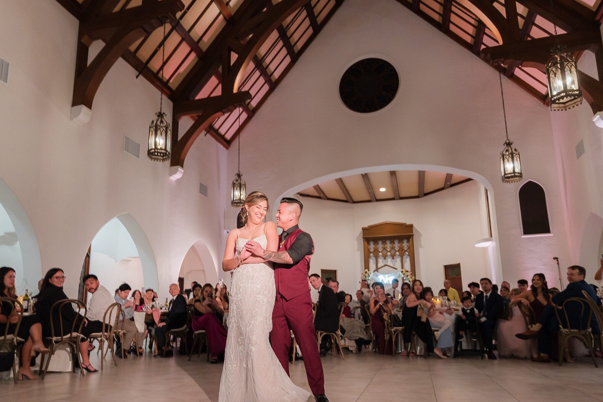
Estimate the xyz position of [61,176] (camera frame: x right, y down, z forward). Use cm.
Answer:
(-331, -34, 650)

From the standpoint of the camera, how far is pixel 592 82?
23.9 ft

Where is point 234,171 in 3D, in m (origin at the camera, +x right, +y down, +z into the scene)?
(-1.64, -0.72, 11.75)

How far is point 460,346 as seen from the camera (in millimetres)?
7099

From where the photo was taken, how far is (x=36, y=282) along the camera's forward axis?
19.7 ft

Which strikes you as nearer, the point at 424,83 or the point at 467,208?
the point at 424,83

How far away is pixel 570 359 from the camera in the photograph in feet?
19.4

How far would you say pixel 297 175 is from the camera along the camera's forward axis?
1105 centimetres

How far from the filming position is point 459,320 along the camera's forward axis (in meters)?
6.80

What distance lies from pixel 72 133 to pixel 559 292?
22.0 feet

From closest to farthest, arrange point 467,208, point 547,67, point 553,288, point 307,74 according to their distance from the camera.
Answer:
point 547,67, point 553,288, point 307,74, point 467,208

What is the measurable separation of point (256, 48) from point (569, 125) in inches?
230

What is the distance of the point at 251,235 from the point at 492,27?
21.2 ft

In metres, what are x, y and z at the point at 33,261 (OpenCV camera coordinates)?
(-3.43, 0.77, 6.03)

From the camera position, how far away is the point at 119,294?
7648 mm

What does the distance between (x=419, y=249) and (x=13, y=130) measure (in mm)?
12762

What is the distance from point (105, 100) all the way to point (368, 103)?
5708mm

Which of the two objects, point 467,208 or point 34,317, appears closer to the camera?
point 34,317

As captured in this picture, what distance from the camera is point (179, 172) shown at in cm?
947

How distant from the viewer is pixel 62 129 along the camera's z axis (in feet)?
21.4

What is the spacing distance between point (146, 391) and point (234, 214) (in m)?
8.27

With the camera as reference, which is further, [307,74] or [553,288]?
[307,74]

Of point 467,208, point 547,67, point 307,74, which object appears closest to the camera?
point 547,67
